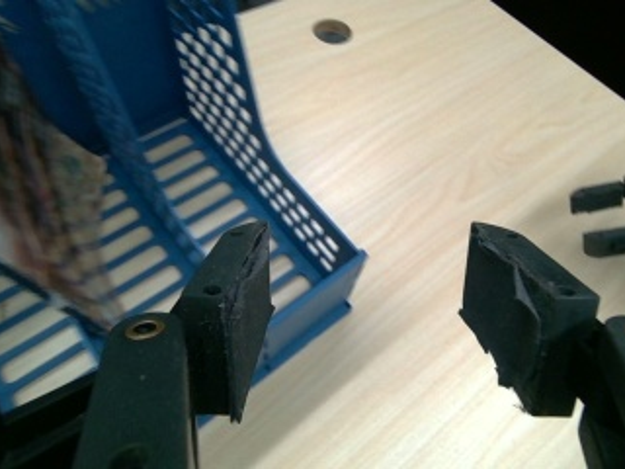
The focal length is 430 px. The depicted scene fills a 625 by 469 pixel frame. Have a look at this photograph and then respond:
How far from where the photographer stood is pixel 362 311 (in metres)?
0.361

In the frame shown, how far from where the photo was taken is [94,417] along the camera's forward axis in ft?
0.176

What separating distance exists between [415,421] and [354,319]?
3.59 inches

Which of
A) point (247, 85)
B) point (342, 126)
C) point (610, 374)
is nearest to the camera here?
point (610, 374)

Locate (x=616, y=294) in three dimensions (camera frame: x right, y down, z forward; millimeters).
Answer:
(289, 57, 387)

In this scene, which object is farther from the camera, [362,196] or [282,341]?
[362,196]

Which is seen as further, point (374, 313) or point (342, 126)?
point (342, 126)

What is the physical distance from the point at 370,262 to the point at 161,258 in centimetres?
18.2

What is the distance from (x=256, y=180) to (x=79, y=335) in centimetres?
18.0

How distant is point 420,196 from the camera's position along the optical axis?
1.392 feet

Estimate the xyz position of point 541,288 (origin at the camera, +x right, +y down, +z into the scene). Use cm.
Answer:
(4.1, 1.0, 7.4)

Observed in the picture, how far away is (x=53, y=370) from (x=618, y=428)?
359 millimetres

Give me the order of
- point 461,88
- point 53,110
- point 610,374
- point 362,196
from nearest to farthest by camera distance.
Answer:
1. point 610,374
2. point 53,110
3. point 362,196
4. point 461,88

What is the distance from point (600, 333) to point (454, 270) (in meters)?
0.329

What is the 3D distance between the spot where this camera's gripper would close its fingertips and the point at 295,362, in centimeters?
24.4

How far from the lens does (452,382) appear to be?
0.337 metres

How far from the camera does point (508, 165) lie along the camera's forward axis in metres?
0.454

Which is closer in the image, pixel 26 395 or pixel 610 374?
pixel 610 374

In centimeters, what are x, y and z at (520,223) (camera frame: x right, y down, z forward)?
(21.1, -1.1, 41.8)

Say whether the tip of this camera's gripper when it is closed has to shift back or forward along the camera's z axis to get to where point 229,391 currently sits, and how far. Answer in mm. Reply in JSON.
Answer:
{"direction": "back", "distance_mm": 34}

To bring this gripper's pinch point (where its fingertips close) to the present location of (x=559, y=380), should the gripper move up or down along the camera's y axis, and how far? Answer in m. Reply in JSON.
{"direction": "down", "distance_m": 0.019}

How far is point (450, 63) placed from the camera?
20.76 inches

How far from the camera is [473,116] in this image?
1.592 feet

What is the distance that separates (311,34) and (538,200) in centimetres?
33.6

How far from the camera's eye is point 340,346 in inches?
13.57

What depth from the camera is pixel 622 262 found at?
0.404m

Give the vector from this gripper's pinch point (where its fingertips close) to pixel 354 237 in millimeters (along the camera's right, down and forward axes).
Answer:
(24, -5, 283)
